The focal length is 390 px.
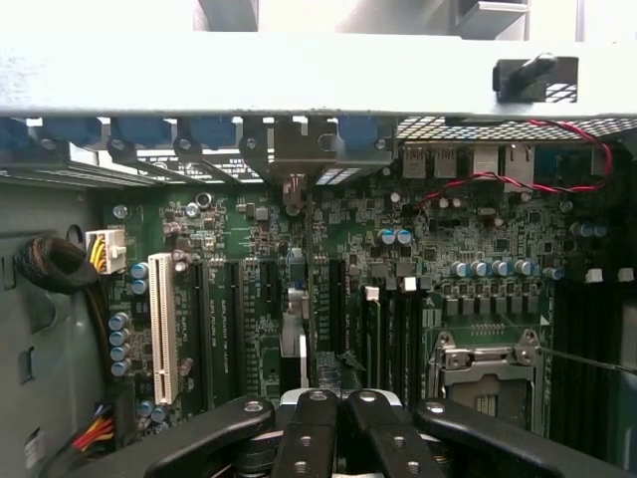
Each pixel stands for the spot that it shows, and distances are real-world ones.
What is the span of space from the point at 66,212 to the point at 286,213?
0.382 feet

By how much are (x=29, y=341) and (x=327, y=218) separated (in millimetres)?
160

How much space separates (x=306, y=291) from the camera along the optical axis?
170mm

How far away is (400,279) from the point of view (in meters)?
0.229

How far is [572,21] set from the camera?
0.257m

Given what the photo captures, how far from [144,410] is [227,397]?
0.048m

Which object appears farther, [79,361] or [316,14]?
[316,14]

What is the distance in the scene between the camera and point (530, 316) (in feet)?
0.813

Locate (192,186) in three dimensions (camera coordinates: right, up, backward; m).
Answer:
(-0.073, 0.033, -0.228)

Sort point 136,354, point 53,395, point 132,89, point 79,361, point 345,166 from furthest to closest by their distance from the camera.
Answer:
point 136,354
point 79,361
point 53,395
point 345,166
point 132,89

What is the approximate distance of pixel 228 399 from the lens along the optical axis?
23.8 centimetres

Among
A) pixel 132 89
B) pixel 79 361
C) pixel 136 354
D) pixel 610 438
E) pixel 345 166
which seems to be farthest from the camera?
pixel 610 438

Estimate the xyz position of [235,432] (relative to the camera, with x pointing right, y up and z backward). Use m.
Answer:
(-0.019, -0.044, -0.091)

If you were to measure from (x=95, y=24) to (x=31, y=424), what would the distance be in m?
0.221

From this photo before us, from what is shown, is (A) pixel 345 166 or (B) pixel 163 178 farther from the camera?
(B) pixel 163 178

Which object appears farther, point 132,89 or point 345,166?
point 345,166

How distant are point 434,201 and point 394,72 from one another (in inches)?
6.43

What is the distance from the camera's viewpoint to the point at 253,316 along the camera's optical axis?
9.32 inches

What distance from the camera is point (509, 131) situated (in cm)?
18.2

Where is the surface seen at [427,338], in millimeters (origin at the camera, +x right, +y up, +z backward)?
(68, -59, -244)

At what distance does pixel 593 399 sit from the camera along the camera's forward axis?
0.831ft

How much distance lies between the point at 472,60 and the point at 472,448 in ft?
0.289

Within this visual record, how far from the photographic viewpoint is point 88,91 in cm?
7.9
